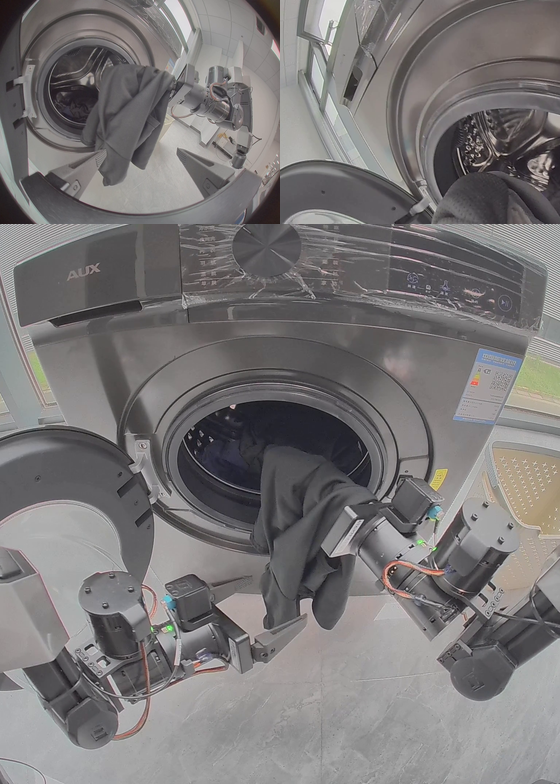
depth reading for pixel (403, 150) (cm)	31
farther from viewpoint pixel (387, 196) vs pixel (531, 53)	pixel (387, 196)
pixel (558, 191)–pixel (555, 83) distance (cm)	32
3D dist pixel (387, 196) to pixel (403, 150) (cm)	8
